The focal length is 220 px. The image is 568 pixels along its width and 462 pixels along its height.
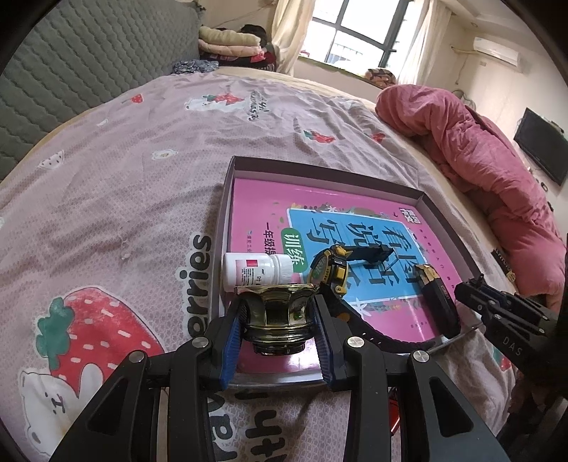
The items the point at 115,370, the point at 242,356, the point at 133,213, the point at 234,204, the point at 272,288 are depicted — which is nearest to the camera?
the point at 115,370

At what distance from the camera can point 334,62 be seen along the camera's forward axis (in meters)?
2.478

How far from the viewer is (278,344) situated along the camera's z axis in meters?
0.095

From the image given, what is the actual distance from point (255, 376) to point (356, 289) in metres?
0.114

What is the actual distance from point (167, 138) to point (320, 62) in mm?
2828

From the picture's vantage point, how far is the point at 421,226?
0.279 meters

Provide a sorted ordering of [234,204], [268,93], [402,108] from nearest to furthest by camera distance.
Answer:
[234,204] < [268,93] < [402,108]

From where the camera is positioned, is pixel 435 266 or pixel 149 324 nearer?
pixel 149 324

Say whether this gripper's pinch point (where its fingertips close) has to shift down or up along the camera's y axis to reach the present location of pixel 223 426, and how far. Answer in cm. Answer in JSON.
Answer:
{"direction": "down", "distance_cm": 7.3}

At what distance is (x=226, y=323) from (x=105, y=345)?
0.097 m

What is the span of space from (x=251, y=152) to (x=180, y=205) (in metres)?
0.159

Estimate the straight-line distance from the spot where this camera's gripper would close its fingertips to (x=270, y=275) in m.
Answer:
0.021

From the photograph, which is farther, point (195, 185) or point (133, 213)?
point (195, 185)

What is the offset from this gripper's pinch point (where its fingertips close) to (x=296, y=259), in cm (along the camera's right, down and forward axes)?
(1.4, -2.1, 5.8)

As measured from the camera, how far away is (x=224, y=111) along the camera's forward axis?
0.411 metres

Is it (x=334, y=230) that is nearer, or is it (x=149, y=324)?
(x=149, y=324)

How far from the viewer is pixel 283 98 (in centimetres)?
55.1

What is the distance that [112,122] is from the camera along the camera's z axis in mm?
289

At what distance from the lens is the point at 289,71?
1.859 meters

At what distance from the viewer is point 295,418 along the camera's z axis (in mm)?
108

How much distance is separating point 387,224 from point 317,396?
0.221m

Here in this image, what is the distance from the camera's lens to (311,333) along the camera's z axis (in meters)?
0.099

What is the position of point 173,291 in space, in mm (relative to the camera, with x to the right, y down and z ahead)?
(-80, 35, 147)

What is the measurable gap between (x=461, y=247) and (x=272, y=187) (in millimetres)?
273

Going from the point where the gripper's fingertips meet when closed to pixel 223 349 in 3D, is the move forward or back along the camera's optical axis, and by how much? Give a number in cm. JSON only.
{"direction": "back", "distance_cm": 5.9}

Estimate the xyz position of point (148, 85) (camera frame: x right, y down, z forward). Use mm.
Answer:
(-422, -509, 469)

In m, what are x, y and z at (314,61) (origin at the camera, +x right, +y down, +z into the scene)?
(0.429, -2.282, 2.022)
